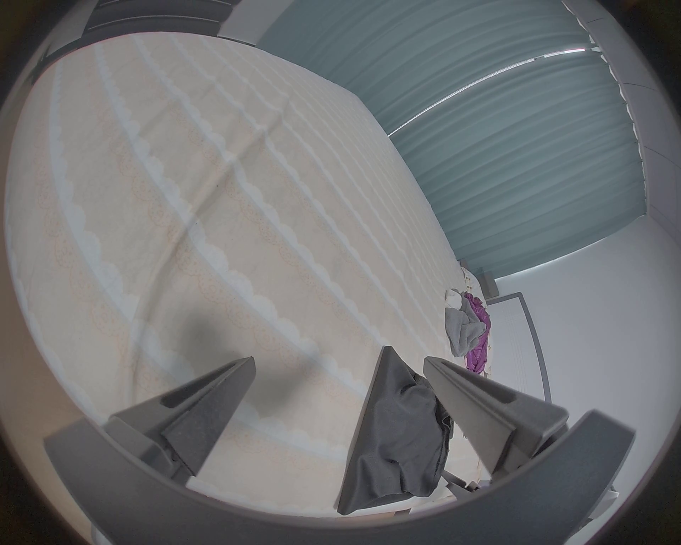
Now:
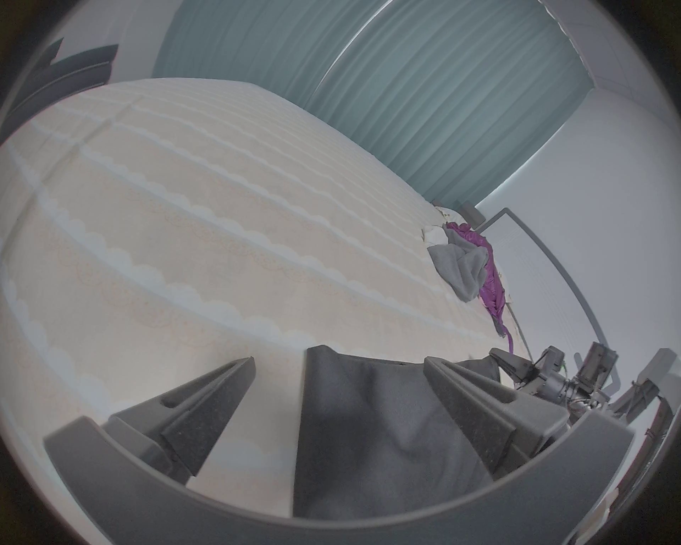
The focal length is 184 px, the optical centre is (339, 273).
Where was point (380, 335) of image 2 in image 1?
[410, 354]
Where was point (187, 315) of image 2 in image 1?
[352, 318]
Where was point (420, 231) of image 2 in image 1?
[444, 292]
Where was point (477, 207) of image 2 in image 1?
[496, 280]
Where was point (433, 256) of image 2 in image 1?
[447, 315]
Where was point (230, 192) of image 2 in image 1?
[365, 242]
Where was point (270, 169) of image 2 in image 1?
[380, 223]
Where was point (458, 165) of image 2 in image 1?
[495, 238]
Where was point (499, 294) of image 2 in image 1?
[481, 362]
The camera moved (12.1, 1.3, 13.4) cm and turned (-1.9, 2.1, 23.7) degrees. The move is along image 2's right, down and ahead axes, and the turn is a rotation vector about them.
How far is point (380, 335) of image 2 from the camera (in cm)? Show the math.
Match in image 1: (410, 354)
Lens distortion: too large to triangulate
Depth by eye ≈ 17.8 cm
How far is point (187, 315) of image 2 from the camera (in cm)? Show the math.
Match in image 1: (352, 318)
Lens distortion: too large to triangulate
Depth by eye ≈ 9.2 cm
